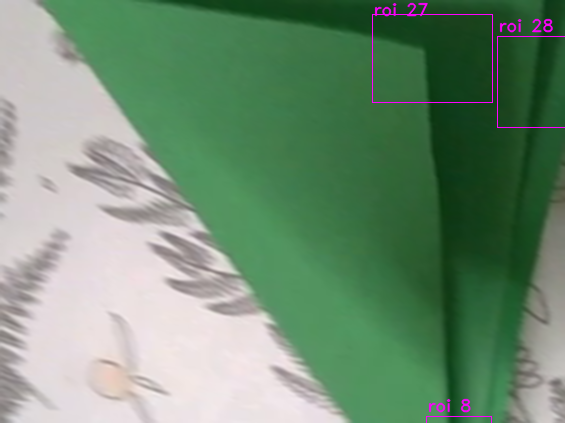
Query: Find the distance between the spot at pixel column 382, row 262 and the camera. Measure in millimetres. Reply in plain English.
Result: The camera is separated from the spot at pixel column 382, row 262 by 140mm.
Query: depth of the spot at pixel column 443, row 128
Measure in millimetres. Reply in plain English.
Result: The z-distance from the camera to the spot at pixel column 443, row 128 is 134mm.
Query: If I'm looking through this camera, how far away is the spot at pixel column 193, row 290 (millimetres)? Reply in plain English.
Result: The distance from the camera to the spot at pixel column 193, row 290 comes out to 158mm.
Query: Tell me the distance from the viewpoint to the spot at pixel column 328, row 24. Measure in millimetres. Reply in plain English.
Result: The camera sees the spot at pixel column 328, row 24 at a depth of 138mm.
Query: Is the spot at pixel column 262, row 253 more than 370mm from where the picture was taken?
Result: No
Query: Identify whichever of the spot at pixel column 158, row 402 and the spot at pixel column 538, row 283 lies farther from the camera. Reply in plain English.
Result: Between the spot at pixel column 158, row 402 and the spot at pixel column 538, row 283, the one lying at greater depth is the spot at pixel column 158, row 402.
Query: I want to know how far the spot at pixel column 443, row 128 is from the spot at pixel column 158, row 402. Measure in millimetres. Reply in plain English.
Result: From the spot at pixel column 443, row 128 to the spot at pixel column 158, row 402 it is 77mm.
